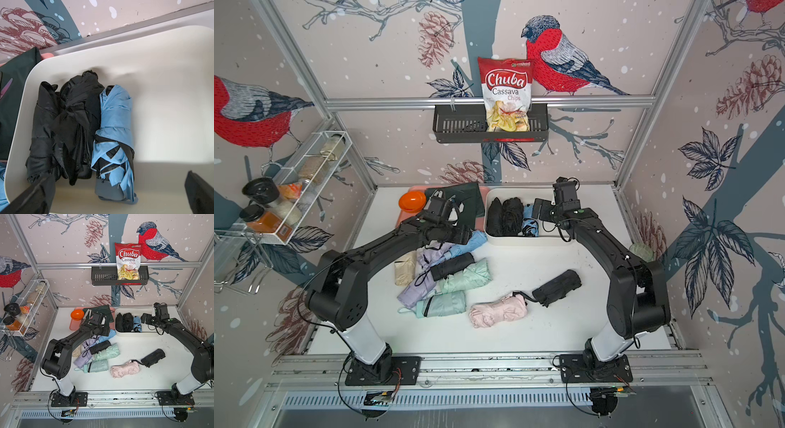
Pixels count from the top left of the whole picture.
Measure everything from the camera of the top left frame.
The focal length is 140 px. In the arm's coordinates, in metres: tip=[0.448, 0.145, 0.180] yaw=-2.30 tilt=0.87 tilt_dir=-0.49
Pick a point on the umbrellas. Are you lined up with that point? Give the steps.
Umbrellas: pixel (70, 118)
Where the gripper would land, going straight down: (144, 167)
Offset right in the picture ≈ -0.114 m
Offset up in the picture ≈ 0.072 m
Picture right, in the arm's axes = (cos(yaw), sin(yaw)) = (cos(-2.30), sin(-2.30)) = (-0.666, -0.746)
Picture up, in the arm's axes = (-sin(yaw), cos(yaw)) = (0.746, -0.666)
Move = offset right · picture right + offset up · picture up = -0.114 · (-0.666, -0.746) + 0.072 · (0.746, -0.666) = (0.130, 0.037) m
New position = tip + move = (0.448, 0.145) + (0.130, 0.037) = (0.578, 0.182) m
Length of the move = √(0.130² + 0.037²) = 0.135 m
Lined up (within 0.02 m)? 0.135 ≥ 0.02, so no
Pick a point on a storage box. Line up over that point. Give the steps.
Storage box: pixel (187, 60)
Where the gripper would land, going straight down: (144, 167)
Offset right in the picture ≈ 0.094 m
Offset up in the picture ≈ 0.180 m
Picture right, in the arm's axes = (cos(yaw), sin(yaw)) = (cos(-2.30), sin(-2.30)) = (-0.666, -0.746)
Picture up, in the arm's axes = (-sin(yaw), cos(yaw)) = (0.746, -0.666)
Move = offset right · picture right + offset up · picture up = 0.094 · (-0.666, -0.746) + 0.180 · (0.746, -0.666) = (0.072, -0.190) m
New position = tip + move = (0.448, 0.145) + (0.072, -0.190) = (0.520, -0.045) m
Length of the move = √(0.072² + (-0.190)²) = 0.203 m
Lined up before the move (within 0.02 m)? 0.203 ≥ 0.02, so no
